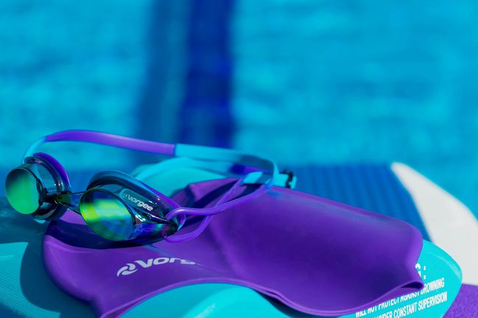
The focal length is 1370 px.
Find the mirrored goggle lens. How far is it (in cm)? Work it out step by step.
Location: (106, 214)
Opposite edges: (83, 194), (131, 236)
Size in pixels = sqrt((131 - 83)**2 + (236 - 194)**2) = 64 px
Actual size ~ 4.0 cm
Distance from the camera = focal length * actual size / size in pixels = 1370 * 4.0 / 64 = 85.6 cm
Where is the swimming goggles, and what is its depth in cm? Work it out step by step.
Location: (127, 192)
Opposite edges: (5, 188), (291, 185)
Size in pixels = sqrt((291 - 5)**2 + (188 - 185)**2) = 286 px
Actual size ~ 18.8 cm
Distance from the camera = focal length * actual size / size in pixels = 1370 * 18.8 / 286 = 90.1 cm
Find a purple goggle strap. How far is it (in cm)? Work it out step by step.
Location: (183, 150)
Opposite edges: (38, 139), (285, 183)
Size in pixels = sqrt((285 - 38)**2 + (183 - 139)**2) = 251 px
Actual size ~ 18.2 cm
Distance from the camera = focal length * actual size / size in pixels = 1370 * 18.2 / 251 = 99.3 cm
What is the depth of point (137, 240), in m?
0.86
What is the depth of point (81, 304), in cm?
81.6
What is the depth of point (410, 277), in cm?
83.4
